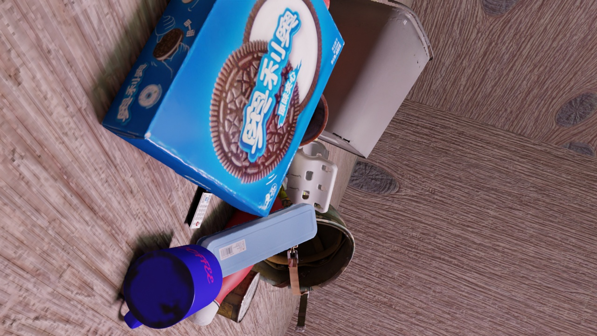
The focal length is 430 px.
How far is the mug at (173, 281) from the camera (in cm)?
48.5
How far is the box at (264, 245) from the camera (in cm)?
66.6
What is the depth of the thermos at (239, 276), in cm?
68.4
